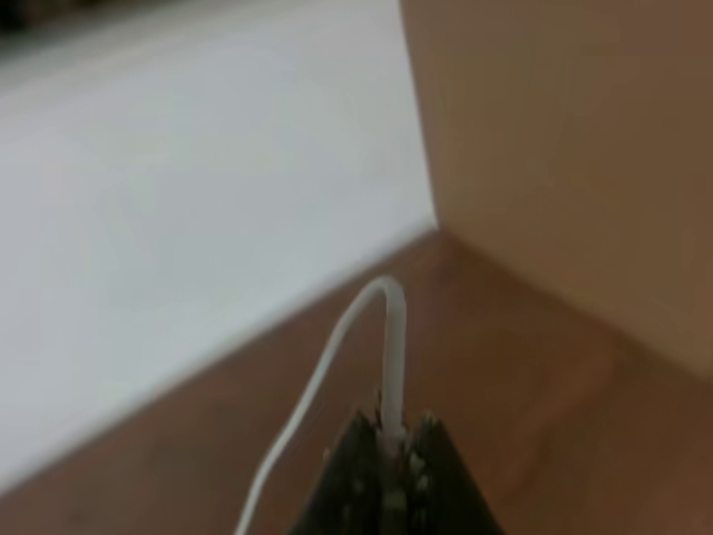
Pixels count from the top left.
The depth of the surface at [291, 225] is 0.695 metres.
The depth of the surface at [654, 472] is 0.493 metres.
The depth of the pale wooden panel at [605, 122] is 0.490 metres.
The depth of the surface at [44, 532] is 0.572 metres.
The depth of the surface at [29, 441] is 0.624 metres.
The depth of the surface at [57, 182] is 0.527 metres.
